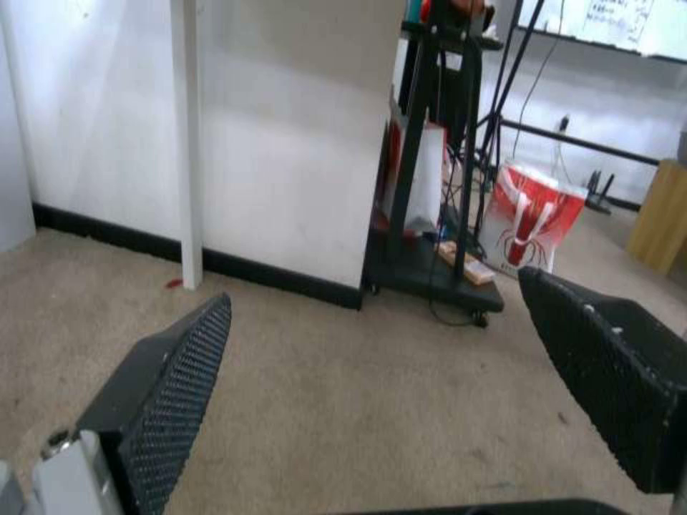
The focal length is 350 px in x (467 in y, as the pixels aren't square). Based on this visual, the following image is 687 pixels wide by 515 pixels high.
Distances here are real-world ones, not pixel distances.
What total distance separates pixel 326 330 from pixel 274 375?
17.8 cm

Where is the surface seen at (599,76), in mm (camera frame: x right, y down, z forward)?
(1818, -1011, 2449)

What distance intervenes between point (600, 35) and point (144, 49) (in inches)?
101.39

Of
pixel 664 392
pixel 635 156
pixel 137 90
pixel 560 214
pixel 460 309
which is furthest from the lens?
pixel 635 156

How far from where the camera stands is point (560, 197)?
1.163 metres

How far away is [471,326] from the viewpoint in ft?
3.216

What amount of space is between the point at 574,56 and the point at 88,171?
290.1 cm

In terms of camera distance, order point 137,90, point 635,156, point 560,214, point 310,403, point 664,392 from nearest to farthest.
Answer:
point 664,392 → point 310,403 → point 137,90 → point 560,214 → point 635,156

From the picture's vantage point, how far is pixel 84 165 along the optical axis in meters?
0.864

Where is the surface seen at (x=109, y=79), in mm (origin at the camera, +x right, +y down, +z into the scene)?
(-539, -321, 791)

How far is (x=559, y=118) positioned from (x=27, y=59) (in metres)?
2.970

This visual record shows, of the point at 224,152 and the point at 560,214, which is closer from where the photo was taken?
the point at 224,152

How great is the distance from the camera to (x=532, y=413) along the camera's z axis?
2.508ft

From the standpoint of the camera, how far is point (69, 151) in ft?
2.809

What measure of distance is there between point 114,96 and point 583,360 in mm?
982

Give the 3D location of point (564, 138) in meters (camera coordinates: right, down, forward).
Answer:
(1.533, -0.660, 2.392)

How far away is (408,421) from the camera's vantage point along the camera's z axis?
2.235ft

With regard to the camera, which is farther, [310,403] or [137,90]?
[137,90]

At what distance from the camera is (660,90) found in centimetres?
243.4

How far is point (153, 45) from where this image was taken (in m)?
0.759

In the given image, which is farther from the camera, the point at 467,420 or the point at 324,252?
the point at 324,252

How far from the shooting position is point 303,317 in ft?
2.826

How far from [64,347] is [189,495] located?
0.364m
